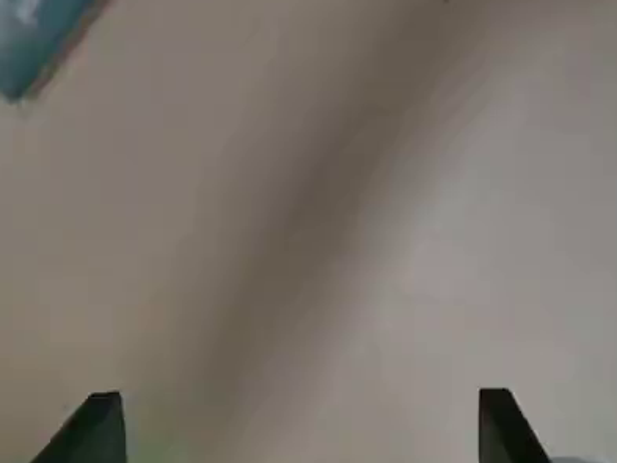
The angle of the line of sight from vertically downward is 28°.
